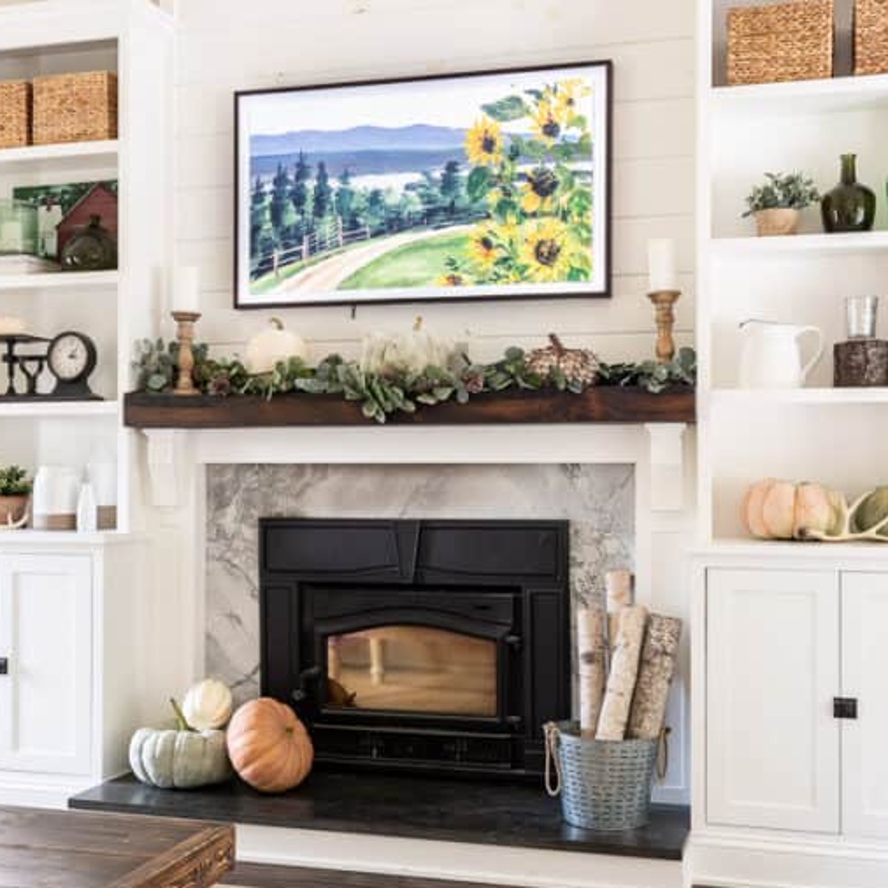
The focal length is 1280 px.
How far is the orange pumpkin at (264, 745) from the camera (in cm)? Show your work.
Opposite edges: (268, 696), (268, 794)
Physical span ~ 29.8 cm
Span in pixels = 794 - 696 = 98 px
Distance = focal length * physical span / span in pixels = 1280 * 29.8 / 98 = 389.2 cm
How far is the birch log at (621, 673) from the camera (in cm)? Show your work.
Opposite edges: (634, 605), (609, 741)
Physical span ~ 38.2 cm
Span in pixels = sqrt((634 - 609)**2 + (741 - 605)**2) = 138 px
Distance = focal length * physical span / span in pixels = 1280 * 38.2 / 138 = 354.3 cm
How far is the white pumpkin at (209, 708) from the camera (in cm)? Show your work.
Opposite edges: (177, 705), (234, 705)
Physical span ~ 18.1 cm
Span in pixels = 234 - 177 = 57 px
Distance = focal length * physical span / span in pixels = 1280 * 18.1 / 57 = 406.5 cm
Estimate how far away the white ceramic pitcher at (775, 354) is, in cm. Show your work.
Opposite edges: (738, 353), (822, 353)
Physical span ~ 23.4 cm
Span in pixels = 822 - 738 = 84 px
Distance = focal length * physical span / span in pixels = 1280 * 23.4 / 84 = 356.6 cm
